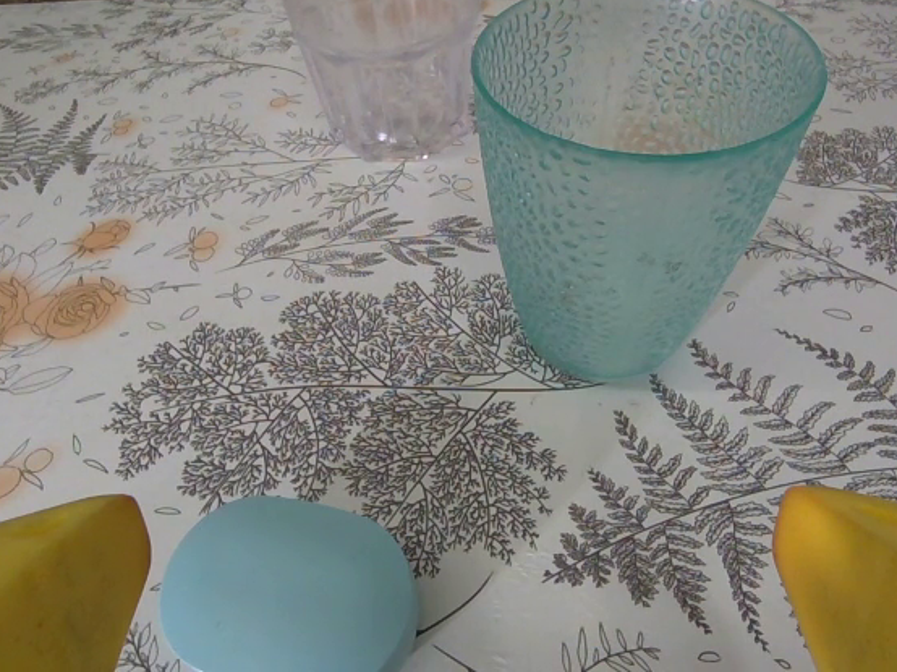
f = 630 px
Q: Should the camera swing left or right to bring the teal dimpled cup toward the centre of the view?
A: right
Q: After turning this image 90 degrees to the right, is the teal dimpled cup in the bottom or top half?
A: bottom
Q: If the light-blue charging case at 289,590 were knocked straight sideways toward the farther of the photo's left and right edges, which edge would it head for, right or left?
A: right
